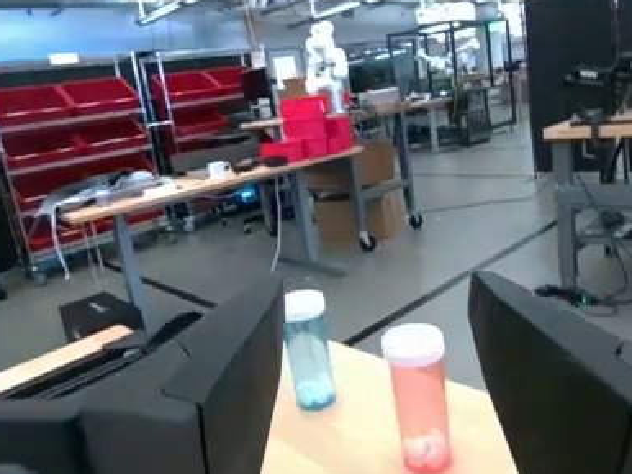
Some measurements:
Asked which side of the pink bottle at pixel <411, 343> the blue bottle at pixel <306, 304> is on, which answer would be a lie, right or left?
Right
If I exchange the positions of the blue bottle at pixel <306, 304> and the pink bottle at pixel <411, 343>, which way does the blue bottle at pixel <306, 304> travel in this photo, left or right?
Right
